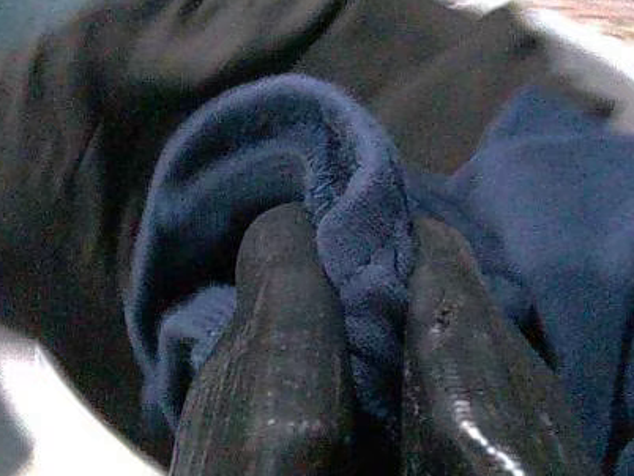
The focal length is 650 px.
In the real scene, the navy garment at pixel (328, 158) and the point at (316, 268) are separated by 2.1cm, point to point.
Looking through the camera, the navy garment at pixel (328, 158) is about 8.9cm away.
The distance between the camera and the point at (316, 268) comes out to 7.5cm.
The actual distance between the point at (150, 46) and the point at (46, 117) is close to 5.0cm.
A string stretched from the point at (385, 248) to the point at (150, 213) would measure 5.0cm.
The point at (152, 333) appears at a camera distance of 11.6cm.
The point at (322, 197) and the point at (152, 333) sit about 4.8cm from each other.
